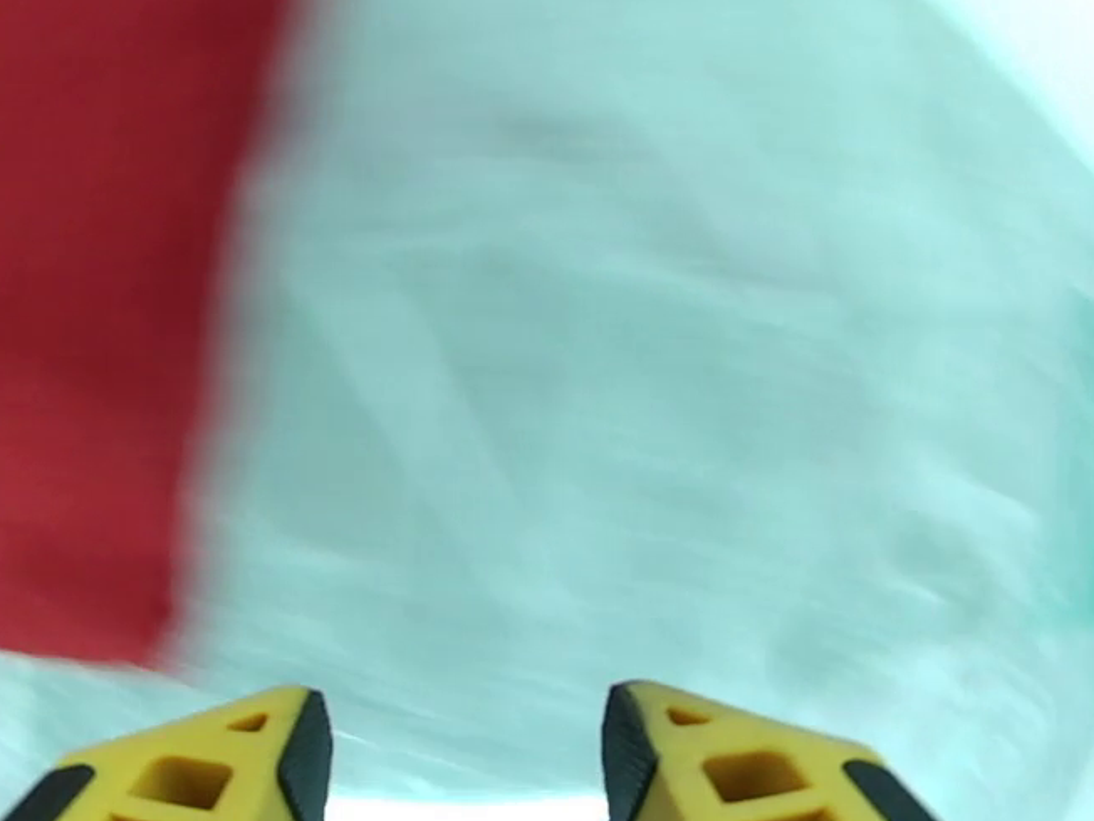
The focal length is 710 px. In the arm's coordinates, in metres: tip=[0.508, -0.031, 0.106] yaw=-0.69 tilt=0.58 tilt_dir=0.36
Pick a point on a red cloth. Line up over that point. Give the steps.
Red cloth: at (52, 17)
Where the gripper would land: (364, 555)
Gap right in the image ≈ -0.094 m
Gap up in the image ≈ 0.142 m
Image right, in the arm's axes = (cos(yaw), sin(yaw)) = (cos(-0.69), sin(-0.69)) = (0.771, -0.637)
Image up, in the arm's axes = (-sin(yaw), cos(yaw)) = (0.637, 0.771)
Move = gap right × image right + gap up × image up = -0.094 × (0.771, -0.637) + 0.142 × (0.637, 0.771) = (0.018, 0.169) m
Target = tip + move = (0.508, -0.031) + (0.018, 0.169) = (0.526, 0.138) m
Distance to move = √(0.018² + 0.169²) = 0.170 m
Lined up to begin with (within 0.02 m)? 0.170 ≥ 0.02, so no
